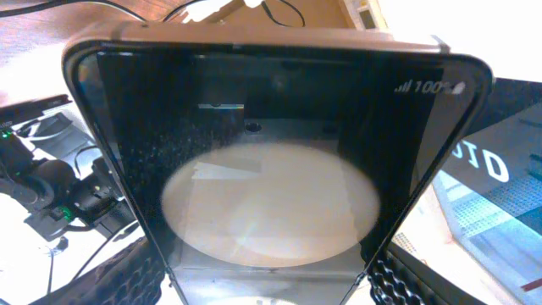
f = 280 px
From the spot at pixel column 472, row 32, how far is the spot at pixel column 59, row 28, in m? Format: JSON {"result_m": 0.595}
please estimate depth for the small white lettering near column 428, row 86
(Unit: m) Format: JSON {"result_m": 0.052}
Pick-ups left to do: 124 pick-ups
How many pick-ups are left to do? 124 pick-ups
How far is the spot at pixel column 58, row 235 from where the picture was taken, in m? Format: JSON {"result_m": 0.466}
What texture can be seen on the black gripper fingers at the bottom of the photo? They have a fine, ridged or mesh-like texture.
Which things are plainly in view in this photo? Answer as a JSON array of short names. ["phone", "black gripper fingers", "black cables", "black device with green lights", "grey object with white letters"]
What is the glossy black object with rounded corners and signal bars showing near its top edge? a phone
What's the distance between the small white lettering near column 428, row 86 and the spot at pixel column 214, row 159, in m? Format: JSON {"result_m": 0.049}
